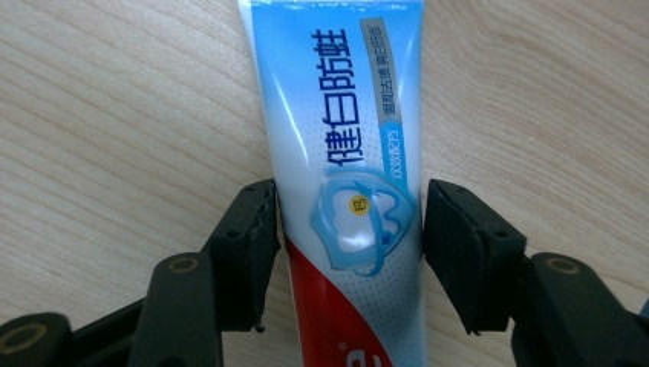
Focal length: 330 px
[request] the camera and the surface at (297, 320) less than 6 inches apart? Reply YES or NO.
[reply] YES
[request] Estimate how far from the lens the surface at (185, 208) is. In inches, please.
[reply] 4.4
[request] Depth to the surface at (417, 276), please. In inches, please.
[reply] 3.4
